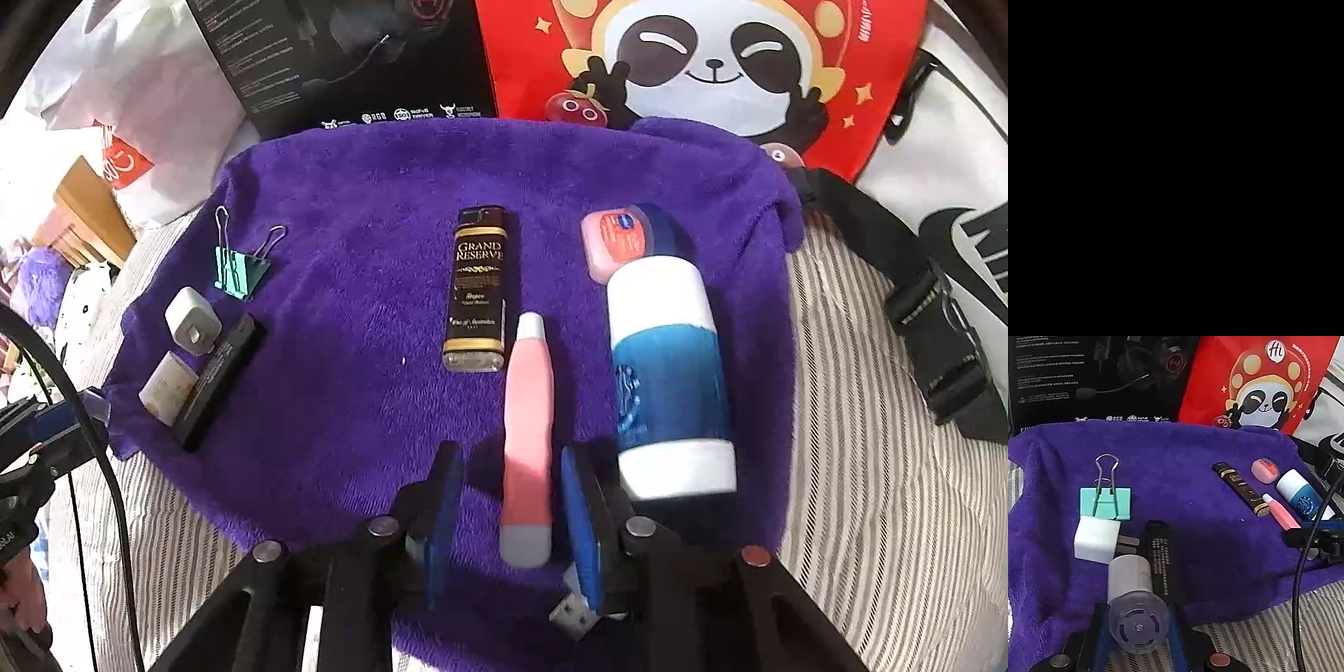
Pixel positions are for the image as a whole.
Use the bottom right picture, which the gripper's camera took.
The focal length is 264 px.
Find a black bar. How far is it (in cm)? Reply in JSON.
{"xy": [1160, 554], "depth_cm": 19.3}
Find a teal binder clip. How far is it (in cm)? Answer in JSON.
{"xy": [1106, 501], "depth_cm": 21.3}
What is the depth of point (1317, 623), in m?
0.197
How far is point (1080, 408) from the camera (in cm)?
26.4
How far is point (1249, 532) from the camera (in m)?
0.240
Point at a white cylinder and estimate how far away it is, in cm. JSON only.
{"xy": [1129, 573], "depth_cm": 15.4}
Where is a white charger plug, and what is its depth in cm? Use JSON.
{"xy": [1096, 539], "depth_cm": 17.5}
